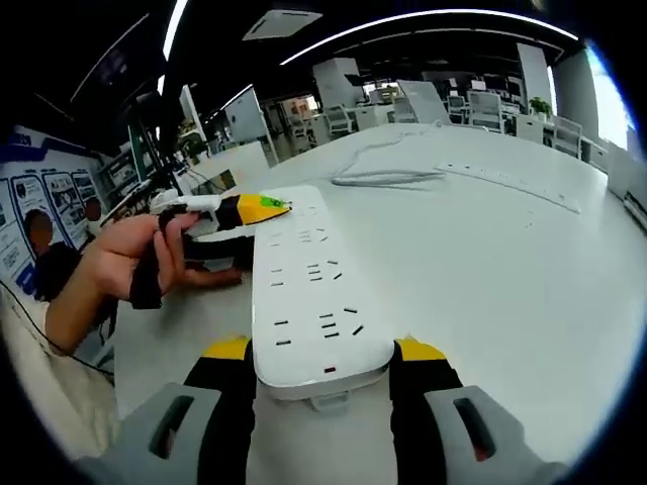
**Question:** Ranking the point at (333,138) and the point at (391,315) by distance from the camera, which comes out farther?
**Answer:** point at (333,138)

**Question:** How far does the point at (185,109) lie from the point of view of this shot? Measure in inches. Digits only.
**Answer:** 93.4

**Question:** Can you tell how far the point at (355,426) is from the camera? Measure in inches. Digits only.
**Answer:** 3.4

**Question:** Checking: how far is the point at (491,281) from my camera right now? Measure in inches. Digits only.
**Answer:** 5.3

